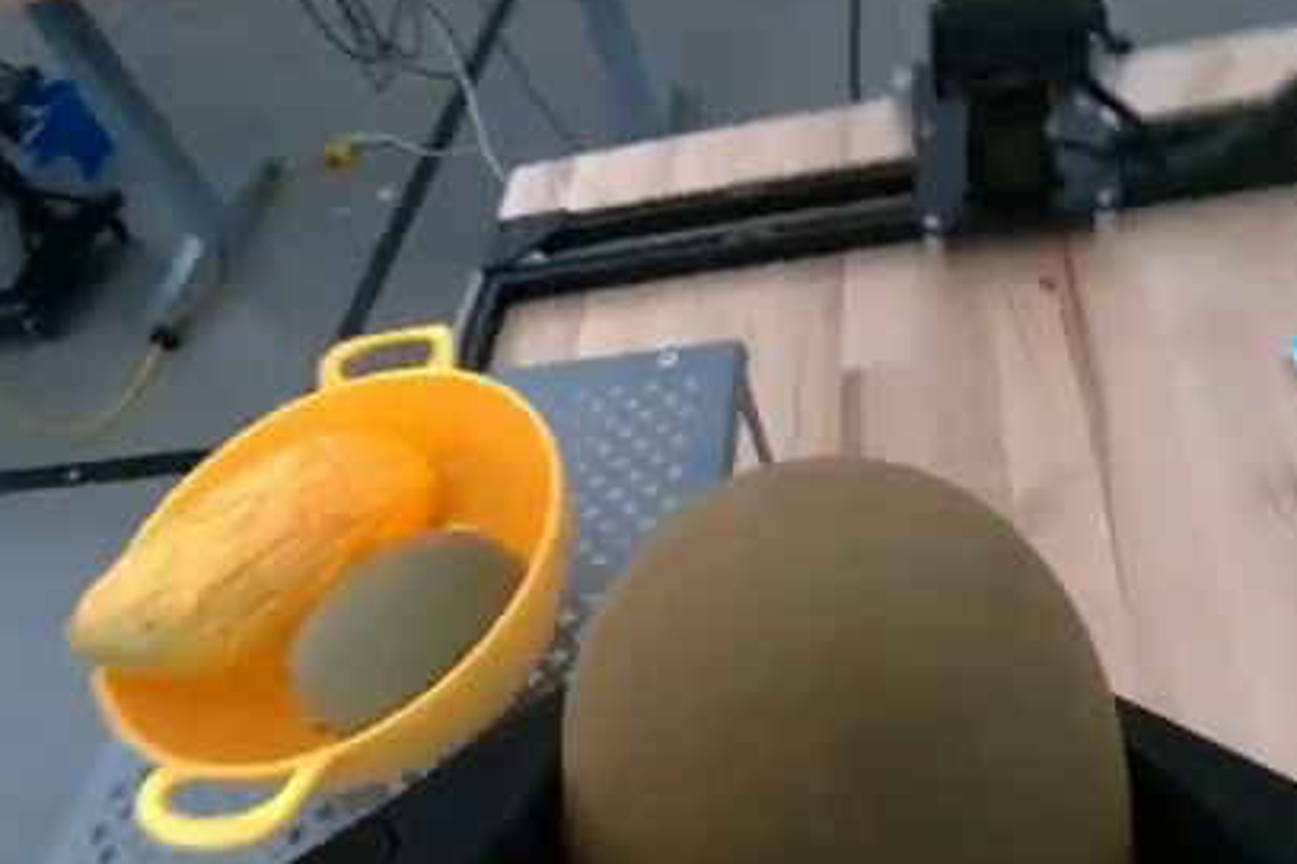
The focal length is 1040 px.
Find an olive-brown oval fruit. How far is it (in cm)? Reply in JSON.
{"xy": [849, 769], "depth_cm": 7.1}
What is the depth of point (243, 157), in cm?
292.8
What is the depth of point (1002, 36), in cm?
57.5
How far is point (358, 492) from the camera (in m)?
0.329
